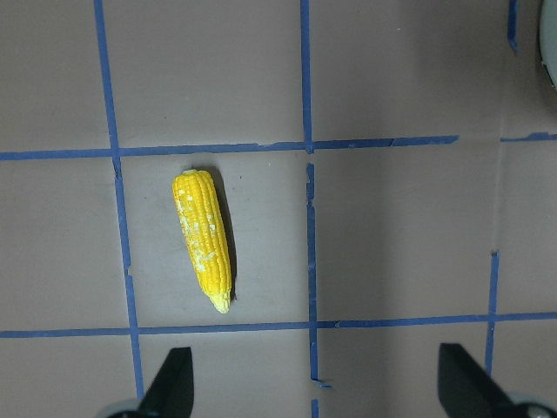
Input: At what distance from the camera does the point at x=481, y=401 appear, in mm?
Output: around 113 mm
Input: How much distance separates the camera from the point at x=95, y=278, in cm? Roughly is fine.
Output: around 53 cm
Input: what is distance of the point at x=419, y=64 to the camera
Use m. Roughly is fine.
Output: around 0.48 m
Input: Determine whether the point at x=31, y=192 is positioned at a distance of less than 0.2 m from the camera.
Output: no
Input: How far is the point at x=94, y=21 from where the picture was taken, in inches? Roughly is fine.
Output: around 18 in
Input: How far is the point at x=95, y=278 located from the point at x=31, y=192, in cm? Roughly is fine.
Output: around 13 cm
